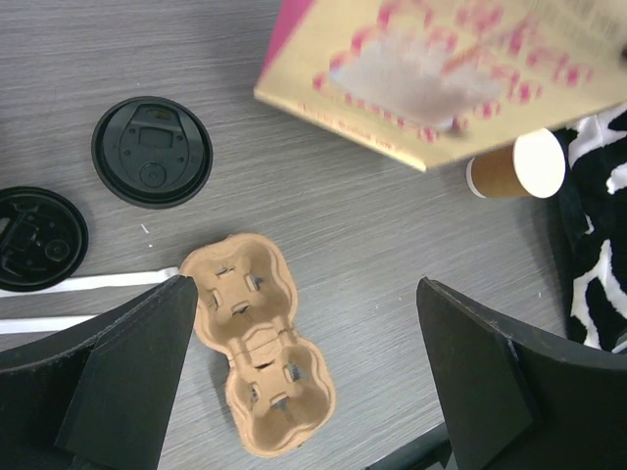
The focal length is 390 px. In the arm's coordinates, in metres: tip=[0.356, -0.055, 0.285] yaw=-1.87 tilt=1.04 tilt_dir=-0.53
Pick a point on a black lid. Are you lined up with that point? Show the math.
Black lid: pixel (151, 146)
Going straight down, the gripper lands at: (214, 284)
Gap right in the image ≈ -0.063 m
Gap up in the image ≈ 0.103 m
Image right, in the arm's axes = (cos(yaw), sin(yaw)) = (cos(-1.87), sin(-1.87)) = (-0.295, -0.956)
Image up, in the arm's axes = (-sin(yaw), cos(yaw)) = (0.956, -0.295)
Move = gap right × image right + gap up × image up = -0.063 × (-0.295, -0.956) + 0.103 × (0.956, -0.295) = (0.117, 0.030) m
New position = tip + move = (0.356, -0.055) + (0.117, 0.030) = (0.473, -0.025) m
Length of the move = √(0.117² + 0.030²) = 0.121 m
Lined up (within 0.02 m)? 0.121 ≥ 0.02, so no
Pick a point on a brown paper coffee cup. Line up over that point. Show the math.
Brown paper coffee cup: pixel (527, 166)
Going straight down, the gripper lands at: (214, 284)
Gap right in the image ≈ 0.349 m
Gap up in the image ≈ 0.137 m
Image right, in the arm's axes = (cos(yaw), sin(yaw)) = (cos(-1.87), sin(-1.87)) = (-0.295, -0.956)
Image up, in the arm's axes = (-sin(yaw), cos(yaw)) = (0.956, -0.295)
Move = gap right × image right + gap up × image up = 0.349 × (-0.295, -0.956) + 0.137 × (0.956, -0.295) = (0.028, -0.374) m
New position = tip + move = (0.356, -0.055) + (0.028, -0.374) = (0.384, -0.429) m
Length of the move = √(0.028² + (-0.374)²) = 0.375 m
Lined up already (within 0.02 m)? 0.375 ≥ 0.02, so no
